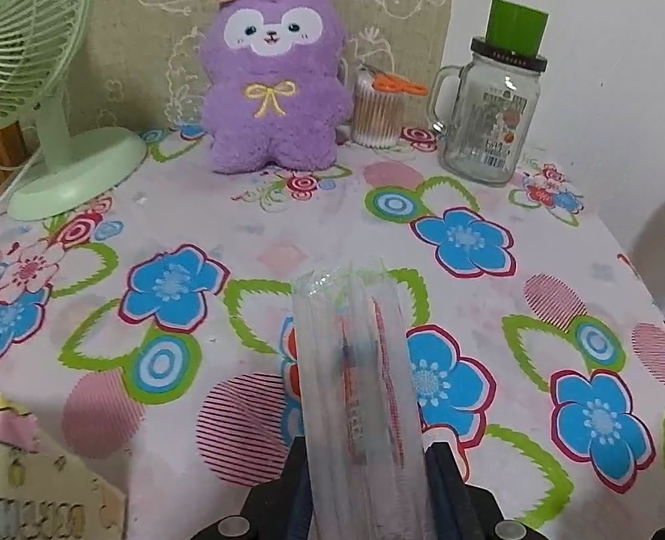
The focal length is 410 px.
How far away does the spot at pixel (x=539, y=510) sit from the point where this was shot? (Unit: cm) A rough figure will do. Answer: That's 16 cm.
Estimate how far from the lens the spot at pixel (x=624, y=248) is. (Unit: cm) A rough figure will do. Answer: Its depth is about 62 cm.
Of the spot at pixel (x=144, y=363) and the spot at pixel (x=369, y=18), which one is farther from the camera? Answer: The farther one is the spot at pixel (x=369, y=18).
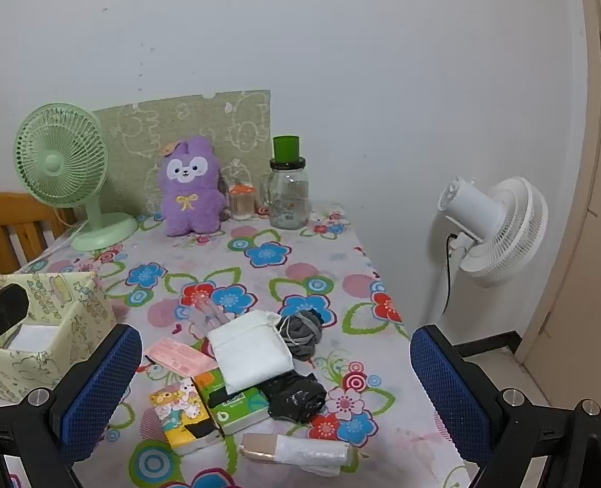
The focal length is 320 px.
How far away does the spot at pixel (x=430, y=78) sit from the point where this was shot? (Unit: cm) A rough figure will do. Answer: That's 68 cm.
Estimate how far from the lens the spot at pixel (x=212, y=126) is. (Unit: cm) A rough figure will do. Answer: Its depth is about 69 cm.
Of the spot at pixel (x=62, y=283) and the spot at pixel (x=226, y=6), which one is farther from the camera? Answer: The farther one is the spot at pixel (x=226, y=6).
